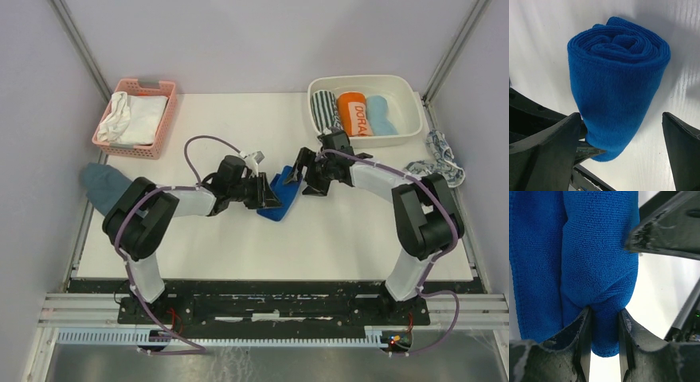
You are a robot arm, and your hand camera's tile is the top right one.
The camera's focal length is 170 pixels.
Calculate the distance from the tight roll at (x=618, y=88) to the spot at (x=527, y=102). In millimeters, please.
About 125 millimeters

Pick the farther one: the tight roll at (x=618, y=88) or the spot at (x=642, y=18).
The spot at (x=642, y=18)

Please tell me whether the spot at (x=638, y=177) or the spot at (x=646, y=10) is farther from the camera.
The spot at (x=638, y=177)

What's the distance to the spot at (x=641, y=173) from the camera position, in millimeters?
About 262 millimeters

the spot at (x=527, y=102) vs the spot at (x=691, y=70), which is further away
The spot at (x=527, y=102)

